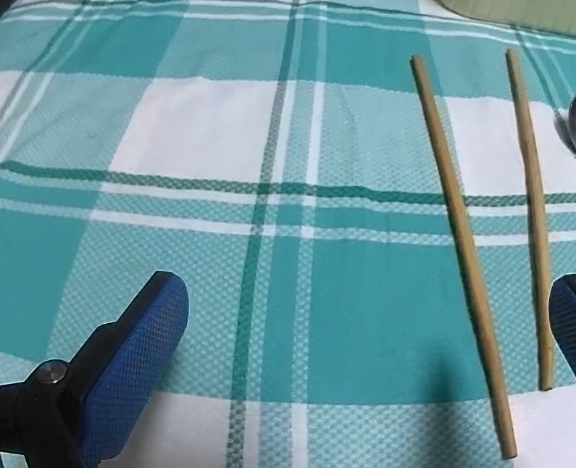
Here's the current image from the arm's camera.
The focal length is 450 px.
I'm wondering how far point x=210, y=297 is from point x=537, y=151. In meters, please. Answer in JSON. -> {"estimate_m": 0.183}
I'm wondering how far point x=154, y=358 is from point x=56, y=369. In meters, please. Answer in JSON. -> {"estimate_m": 0.030}
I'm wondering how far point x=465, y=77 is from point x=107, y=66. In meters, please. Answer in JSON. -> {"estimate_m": 0.229}
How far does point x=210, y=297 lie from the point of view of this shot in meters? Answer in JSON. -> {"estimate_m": 0.175}
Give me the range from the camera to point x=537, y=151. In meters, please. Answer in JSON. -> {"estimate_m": 0.214}
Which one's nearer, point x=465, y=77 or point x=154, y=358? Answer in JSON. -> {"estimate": "point x=154, y=358"}
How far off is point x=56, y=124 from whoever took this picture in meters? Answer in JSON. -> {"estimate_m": 0.227}
